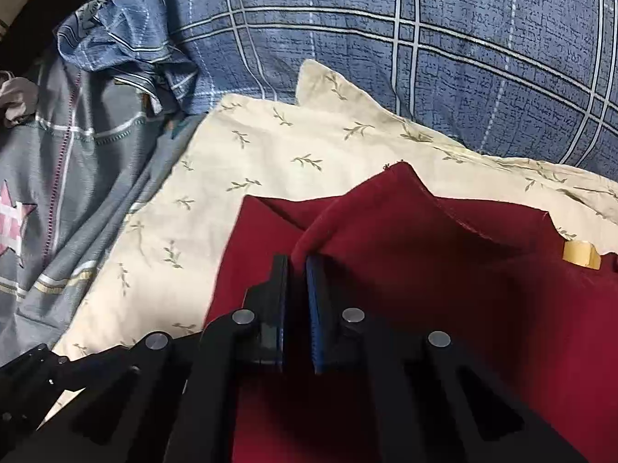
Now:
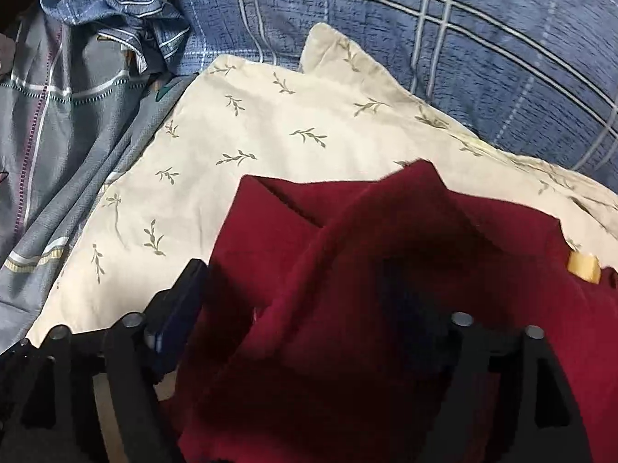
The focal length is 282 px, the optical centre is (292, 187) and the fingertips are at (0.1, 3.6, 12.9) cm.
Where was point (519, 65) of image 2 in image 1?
[490, 71]
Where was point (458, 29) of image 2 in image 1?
[428, 48]
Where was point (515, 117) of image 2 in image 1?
[494, 121]
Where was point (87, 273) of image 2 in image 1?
[114, 288]
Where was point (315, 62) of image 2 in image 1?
[307, 95]
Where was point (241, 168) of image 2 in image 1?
[248, 193]
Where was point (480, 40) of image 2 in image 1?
[449, 54]
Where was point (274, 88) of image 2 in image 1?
[275, 121]
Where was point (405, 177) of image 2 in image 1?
[383, 179]
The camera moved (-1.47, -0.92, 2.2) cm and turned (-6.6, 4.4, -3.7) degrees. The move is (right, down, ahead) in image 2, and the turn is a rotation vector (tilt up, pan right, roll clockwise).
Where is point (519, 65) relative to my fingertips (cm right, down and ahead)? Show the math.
Same point in image 1: (490, 71)
Lens distortion: too large to triangulate
Estimated depth ≈ 11.8 cm
Right of the camera ≈ 13.9 cm
Down from the camera ≈ -7.5 cm
From the fingertips = (right, down, depth) − fingertips = (13.9, -7.5, 11.8) − (0.1, 3.6, 12.9) = (13.8, -11.1, -1.1) cm
If I closed now, would that point be between the fingertips? no
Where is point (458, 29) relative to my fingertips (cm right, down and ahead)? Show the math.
Same point in image 1: (428, 48)
Lens distortion: too large to triangulate
Estimated depth ≈ 13.0 cm
Right of the camera ≈ 10.1 cm
Down from the camera ≈ -9.6 cm
From the fingertips = (right, down, depth) − fingertips = (10.1, -9.6, 13.0) − (0.1, 3.6, 12.9) = (10.0, -13.2, 0.1) cm
If I closed now, would that point be between the fingertips? no
